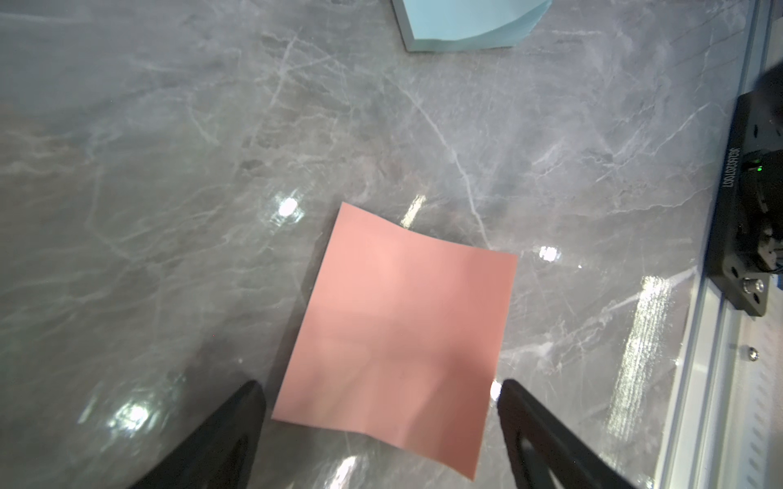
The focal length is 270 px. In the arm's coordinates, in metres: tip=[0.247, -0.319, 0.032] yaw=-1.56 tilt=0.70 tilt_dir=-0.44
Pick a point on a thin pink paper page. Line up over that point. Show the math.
Thin pink paper page: pixel (390, 374)
Spot straight below the gripper: (370, 381)
Gap right in the image ≈ 0.008 m
Gap up in the image ≈ 0.002 m
Image right, in the arm's axes = (cos(yaw), sin(yaw)) = (cos(-1.56), sin(-1.56)) = (0.011, -1.000)
Image up, in the arm's axes = (-sin(yaw), cos(yaw)) = (1.000, 0.011)
Move = gap right × image right + gap up × image up = 0.008 × (0.011, -1.000) + 0.002 × (1.000, 0.011) = (0.002, -0.008) m
Target = tip + move = (0.247, -0.319) + (0.002, -0.008) = (0.249, -0.327) m
Distance to move = √(0.002² + (-0.008)²) = 0.008 m
Lined up before moving (within 0.02 m)? 0.008 < 0.02, so yes
